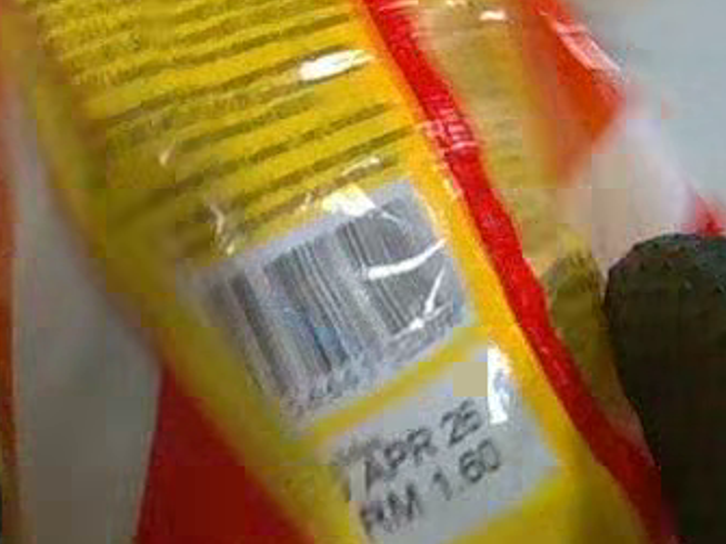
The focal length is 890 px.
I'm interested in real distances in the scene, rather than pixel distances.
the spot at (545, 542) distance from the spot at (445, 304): 2.4 cm
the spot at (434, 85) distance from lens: 9.6 cm
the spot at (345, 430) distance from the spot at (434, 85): 4.1 cm
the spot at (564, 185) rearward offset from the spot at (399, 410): 3.1 cm
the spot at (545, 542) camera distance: 8.6 cm
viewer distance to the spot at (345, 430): 7.5 cm
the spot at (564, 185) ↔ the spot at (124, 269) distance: 5.8 cm
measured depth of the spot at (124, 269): 7.2 cm
